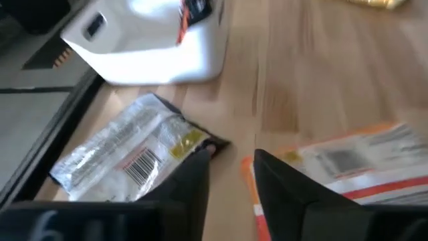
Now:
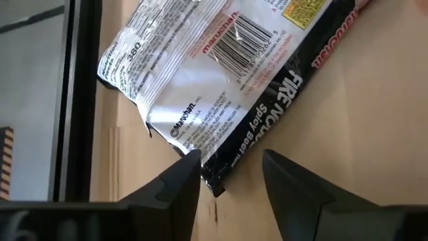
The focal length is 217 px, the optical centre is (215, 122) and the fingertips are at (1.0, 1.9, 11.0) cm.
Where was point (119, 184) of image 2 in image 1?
out of view
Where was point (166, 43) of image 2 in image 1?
[102, 159]
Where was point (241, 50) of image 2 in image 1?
[145, 168]
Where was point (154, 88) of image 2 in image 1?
[85, 186]
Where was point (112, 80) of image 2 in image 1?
[59, 178]
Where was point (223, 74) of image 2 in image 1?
[130, 184]
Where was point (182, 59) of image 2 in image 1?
[109, 170]
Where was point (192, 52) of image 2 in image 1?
[116, 167]
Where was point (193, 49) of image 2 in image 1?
[117, 165]
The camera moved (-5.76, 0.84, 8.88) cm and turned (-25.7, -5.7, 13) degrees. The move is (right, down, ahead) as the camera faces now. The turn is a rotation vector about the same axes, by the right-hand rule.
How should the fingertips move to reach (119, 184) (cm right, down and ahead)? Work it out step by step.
Match in image 1: out of view, so can't triangulate
Estimated depth: about 16.2 cm
Right of the camera = (x - centre x) * depth / focal length = (119 - 215) * 16.2 / 217 = -7.2 cm
Down from the camera = (y - centre y) * depth / focal length = (184 - 122) * 16.2 / 217 = 4.6 cm
Offset = (right, down, depth) - fingertips = (-7.2, 4.6, 16.2) - (1.0, 1.9, 11.0) = (-8.2, 2.7, 5.2) cm
Is that point where the fingertips would close? no
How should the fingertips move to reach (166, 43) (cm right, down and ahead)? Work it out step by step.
Match in image 1: (102, 159)
Lens distortion: small
Corrected for the turn = (102, 159) rotated by (25.7, 5.7, -13) degrees = (128, 83)
Parallax in y = 83 - 43 = 40 px
Pixels from centre = 83 - 122 = -39 px
Depth = (focal length * move down - pixels from centre * move ahead) / parallax = (217 * 0.84 - (-39) * 8.88) / 40 = (182.28 - (-346.32)) / 40 = 528.6 / 40 = 13.2 cm
Right of the camera = (x - centre x) * depth / focal length = (166 - 215) * 13.2 / 217 = -3.0 cm
Down from the camera = (y - centre y) * depth / focal length = (43 - 122) * 13.2 / 217 = -4.8 cm
Offset = (right, down, depth) - fingertips = (-3.0, -4.8, 13.2) - (1.0, 1.9, 11.0) = (-4.0, -6.7, 2.2) cm
Is that point where the fingertips would close? no
